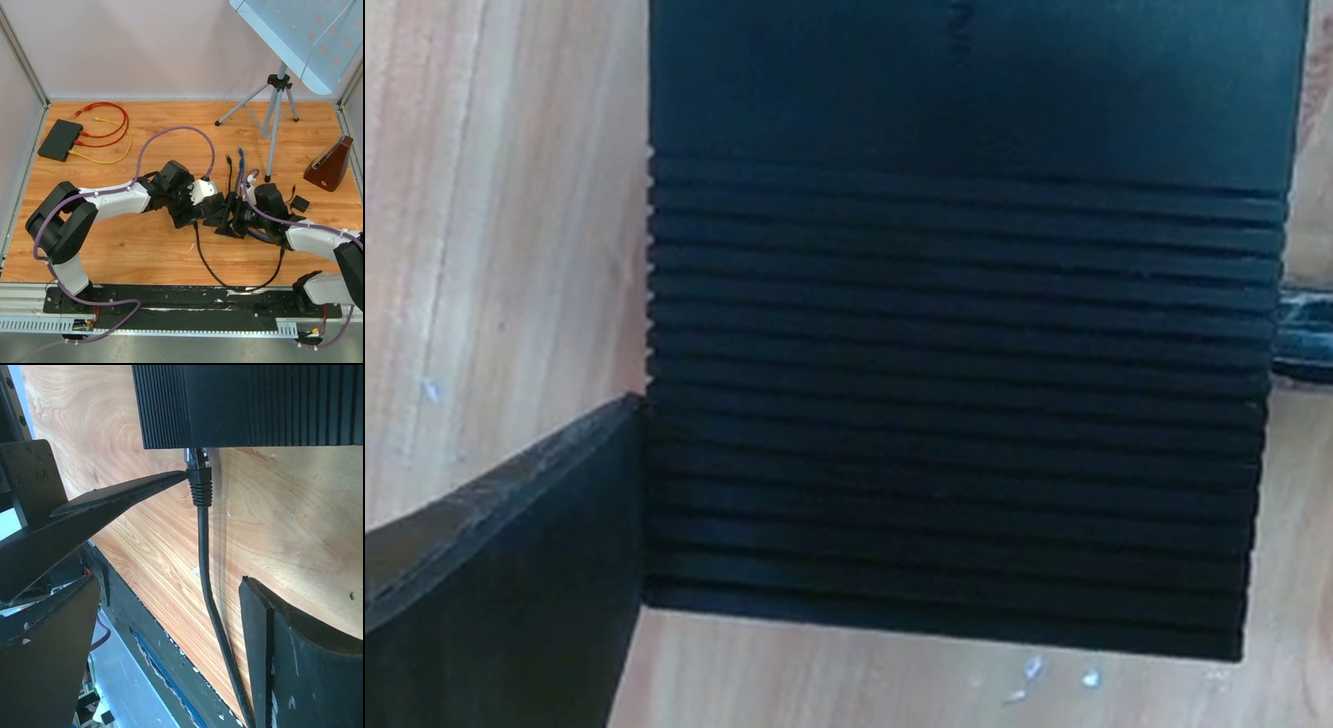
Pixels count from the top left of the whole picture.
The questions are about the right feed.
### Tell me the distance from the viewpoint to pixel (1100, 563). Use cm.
13.7 cm

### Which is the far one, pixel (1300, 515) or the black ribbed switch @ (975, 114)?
pixel (1300, 515)

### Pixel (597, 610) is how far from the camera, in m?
0.130 m

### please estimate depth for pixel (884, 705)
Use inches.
7.0 in

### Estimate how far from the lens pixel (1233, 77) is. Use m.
0.122 m

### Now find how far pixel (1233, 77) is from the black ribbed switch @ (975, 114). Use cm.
2.5 cm

